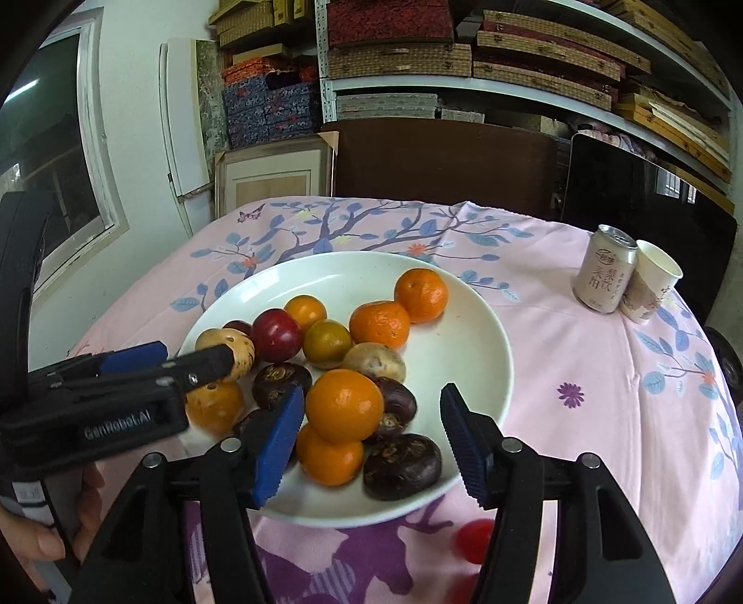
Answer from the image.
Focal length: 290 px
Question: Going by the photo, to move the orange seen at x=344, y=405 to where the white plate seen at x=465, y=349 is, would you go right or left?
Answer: right

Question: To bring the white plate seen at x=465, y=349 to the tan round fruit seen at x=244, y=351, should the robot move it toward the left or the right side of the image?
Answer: left

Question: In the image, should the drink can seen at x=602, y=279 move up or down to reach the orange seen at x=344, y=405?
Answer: down

